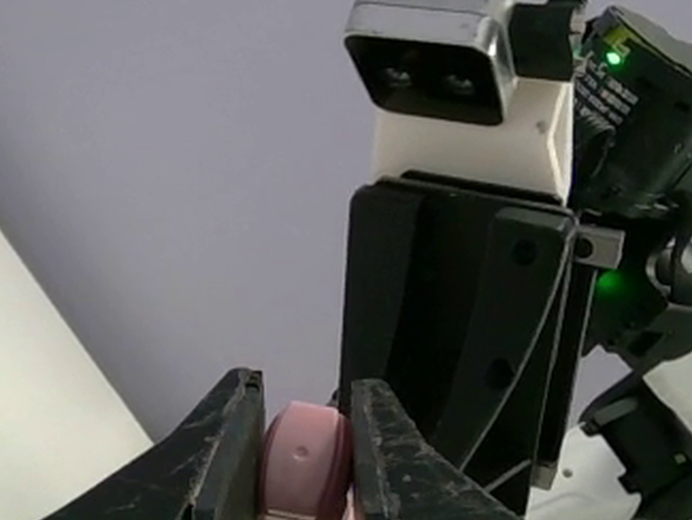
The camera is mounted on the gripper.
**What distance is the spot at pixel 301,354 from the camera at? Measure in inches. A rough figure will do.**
about 32 inches

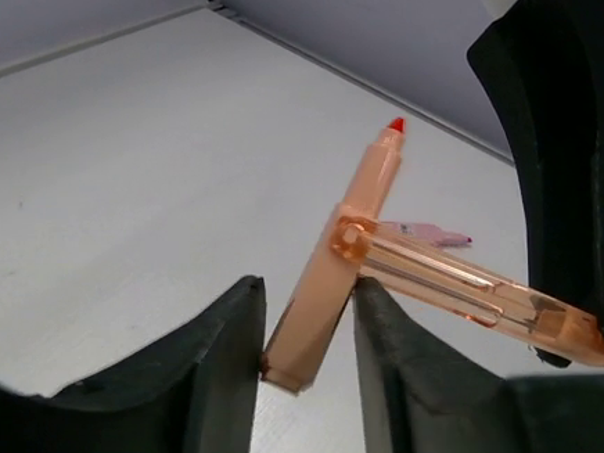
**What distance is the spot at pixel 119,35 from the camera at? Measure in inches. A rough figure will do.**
about 27 inches

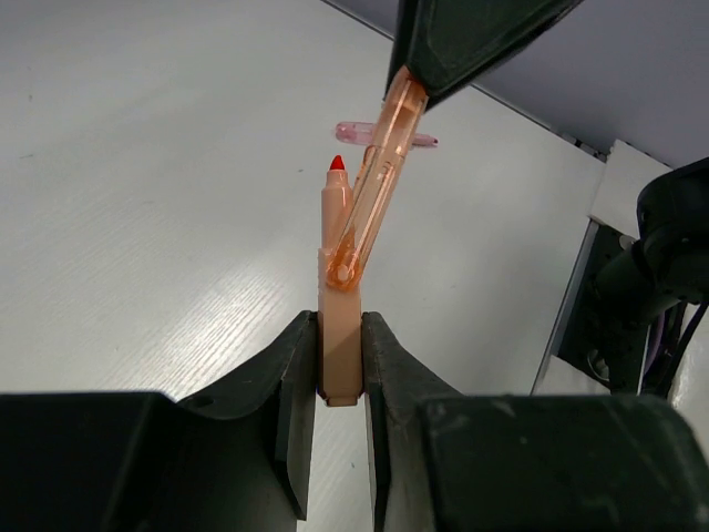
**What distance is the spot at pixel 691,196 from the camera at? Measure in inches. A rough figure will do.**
about 13 inches

